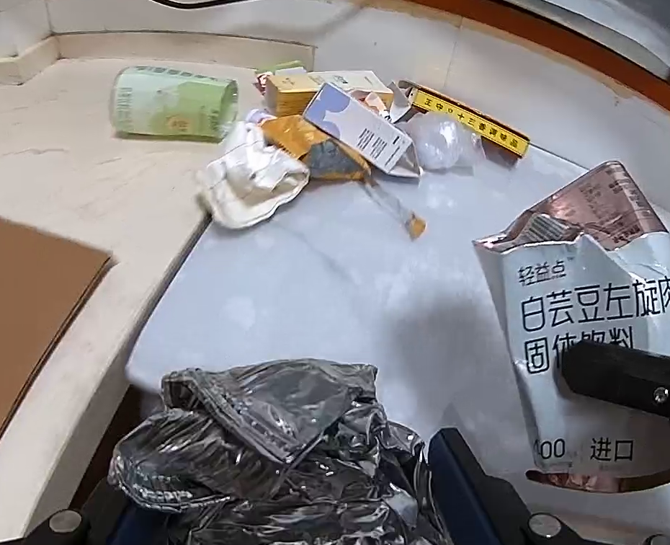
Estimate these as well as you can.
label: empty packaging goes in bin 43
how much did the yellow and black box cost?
can't tell from the photo
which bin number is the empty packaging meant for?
bin 43
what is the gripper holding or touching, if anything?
looks like a crumpled dark plastic bag
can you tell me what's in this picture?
a pale surface with a pile of small boxes and wrappers at the back, a green cylinder-shaped item, a torn white packet with chinese writing on the right and a crumpled dark plastic bag in front.
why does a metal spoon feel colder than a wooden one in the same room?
metal conducts heat away from your hand faster than wood does.
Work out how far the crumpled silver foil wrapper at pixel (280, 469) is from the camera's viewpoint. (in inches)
3.3 in.
